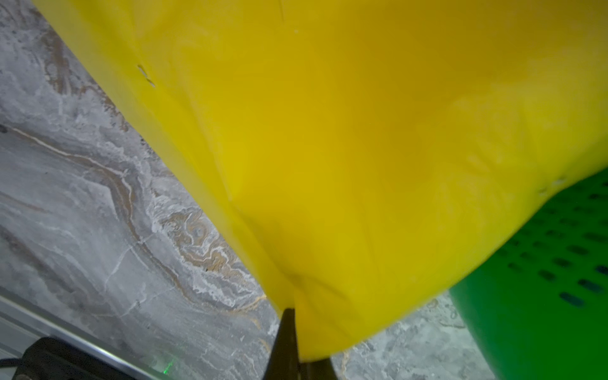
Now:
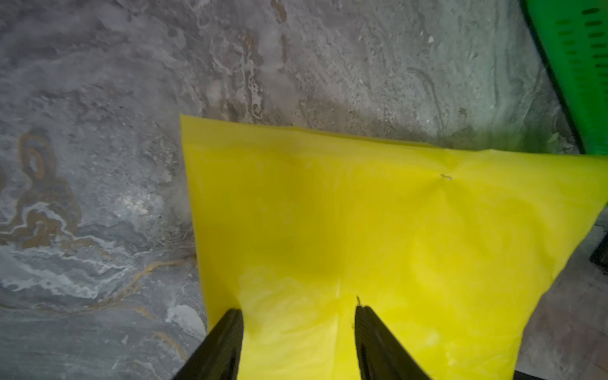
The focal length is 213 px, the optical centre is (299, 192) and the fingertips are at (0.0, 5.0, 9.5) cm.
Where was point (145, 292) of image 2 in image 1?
[260, 310]
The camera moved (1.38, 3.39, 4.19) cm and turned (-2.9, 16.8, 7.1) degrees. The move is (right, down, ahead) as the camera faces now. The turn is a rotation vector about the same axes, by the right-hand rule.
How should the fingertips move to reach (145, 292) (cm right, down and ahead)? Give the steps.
In image 1: (260, 310)
Lens distortion: small
With the camera's turn undone = (260, 310) rotated by (2.9, -16.8, -7.1) degrees = (208, 314)
Disparity in x = 208 - 145 = 63 px
Pixels from centre = 208 - 299 = -91 px
Depth = (focal length * move right - pixels from centre * move ahead) / disparity = (213 * 1.38 - (-91) * 4.19) / 63 = (293.94 - (-381.29)) / 63 = 675.23 / 63 = 10.7 cm
Right of the camera ~ -7.7 cm
Down from the camera ~ 4.7 cm
Offset = (right, down, depth) - fingertips = (-7.7, 4.7, 10.7) - (0.0, 5.0, 9.5) = (-7.7, -0.3, 1.2) cm
Would the fingertips close on that exact spot? no
